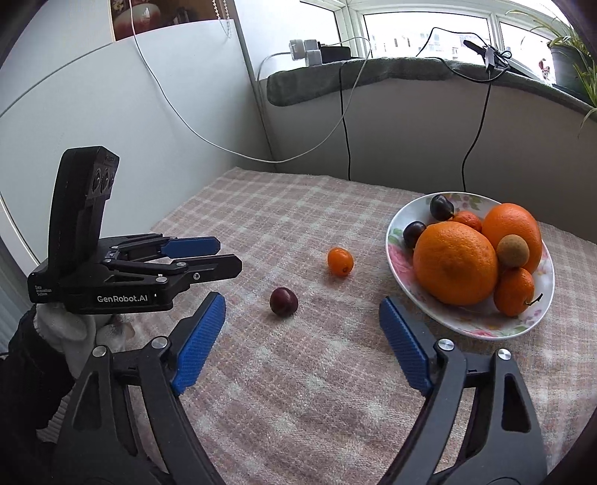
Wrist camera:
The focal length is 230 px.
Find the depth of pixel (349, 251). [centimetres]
23.8 cm
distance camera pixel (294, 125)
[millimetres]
503 mm
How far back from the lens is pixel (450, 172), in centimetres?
34.7 cm
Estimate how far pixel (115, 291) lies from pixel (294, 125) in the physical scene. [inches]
20.1 in
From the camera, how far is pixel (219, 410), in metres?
0.128 m
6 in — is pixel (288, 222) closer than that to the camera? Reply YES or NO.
NO
